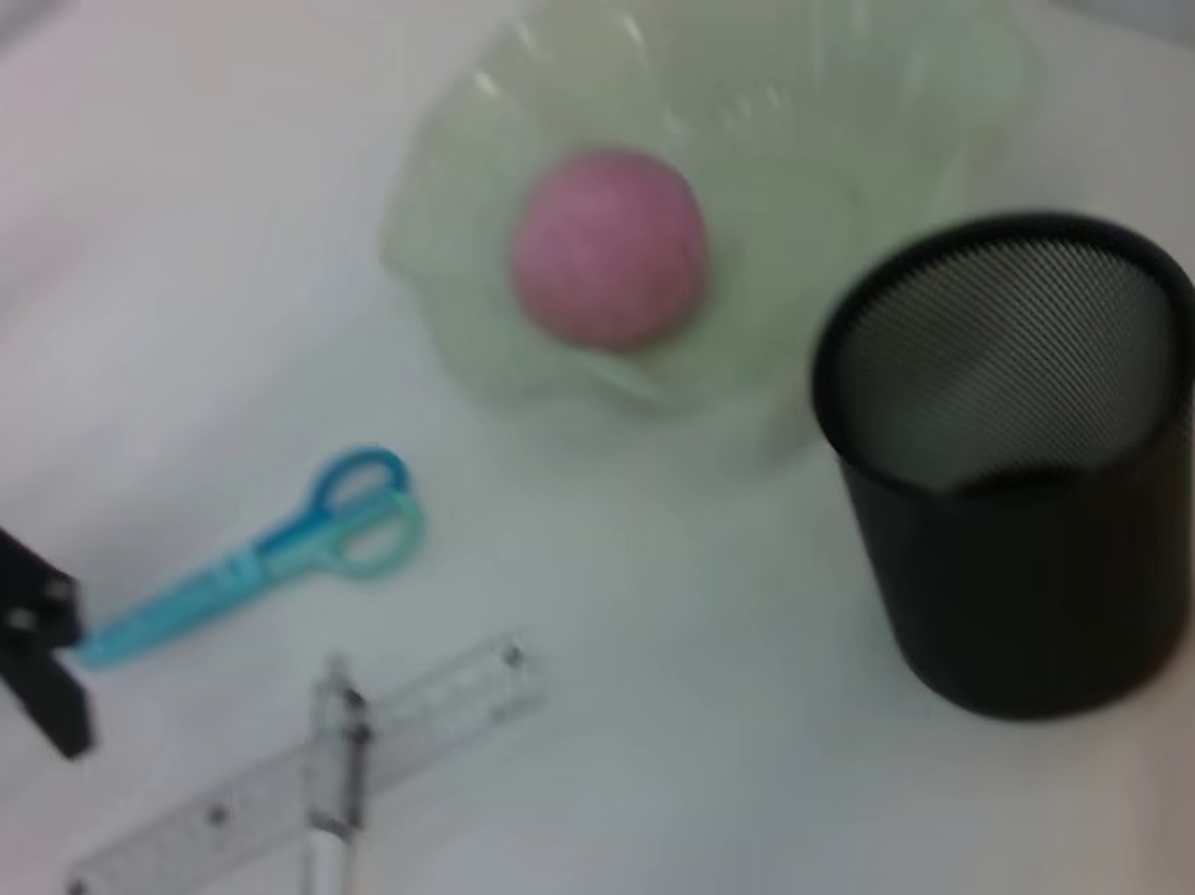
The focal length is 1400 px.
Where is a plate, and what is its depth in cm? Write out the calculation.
Pixel: (861, 91)
Edge pixels: (387, 211), (963, 211)
Size in the image = 963 - 387 = 576 px
True size ~ 19.0 cm
Distance from the camera = focal length * true size / size in the image = 1400 * 19.0 / 576 = 46.2 cm
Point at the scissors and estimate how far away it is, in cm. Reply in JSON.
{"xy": [259, 559], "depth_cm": 46.3}
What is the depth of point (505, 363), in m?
0.43
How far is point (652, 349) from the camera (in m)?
0.47
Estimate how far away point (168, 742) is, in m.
0.44
